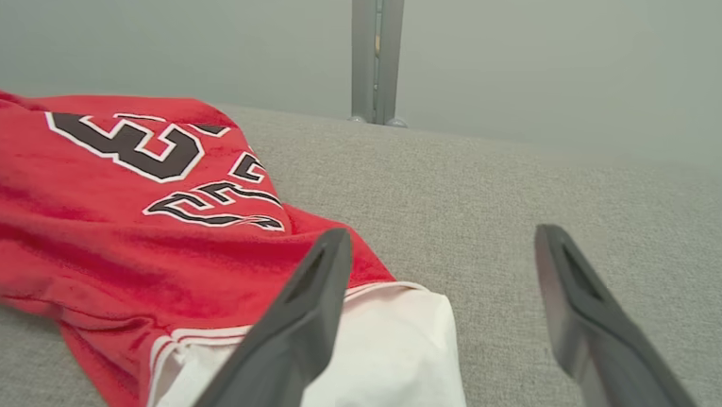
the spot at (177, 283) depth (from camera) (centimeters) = 21.8
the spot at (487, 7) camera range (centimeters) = 66.6
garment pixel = (58, 215)
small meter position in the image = no small meter in view
